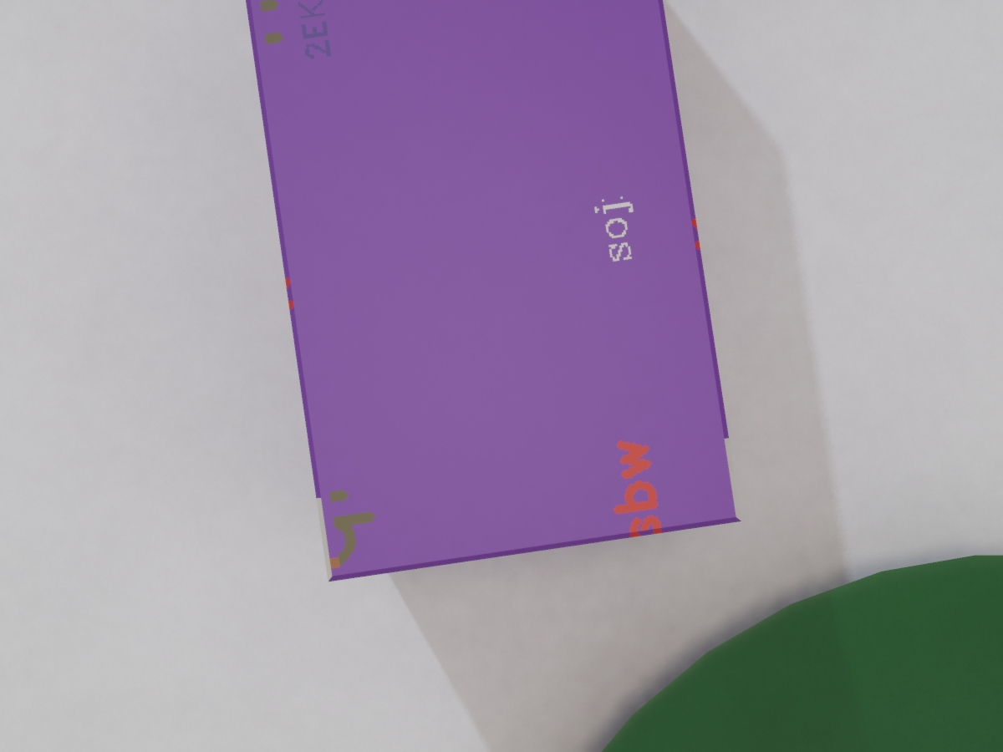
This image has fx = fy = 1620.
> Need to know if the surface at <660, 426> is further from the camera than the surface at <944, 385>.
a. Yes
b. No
b.
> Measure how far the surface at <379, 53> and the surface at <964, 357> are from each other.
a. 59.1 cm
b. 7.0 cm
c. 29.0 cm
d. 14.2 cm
d.
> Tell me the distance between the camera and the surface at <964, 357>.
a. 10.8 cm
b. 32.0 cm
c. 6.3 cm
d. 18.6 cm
b.
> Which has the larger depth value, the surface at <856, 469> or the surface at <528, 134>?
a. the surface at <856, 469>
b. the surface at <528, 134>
a.
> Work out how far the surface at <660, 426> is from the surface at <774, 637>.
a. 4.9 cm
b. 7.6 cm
b.
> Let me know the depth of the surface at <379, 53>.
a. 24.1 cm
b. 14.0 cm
a.
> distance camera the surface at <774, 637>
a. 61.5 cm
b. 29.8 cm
b.
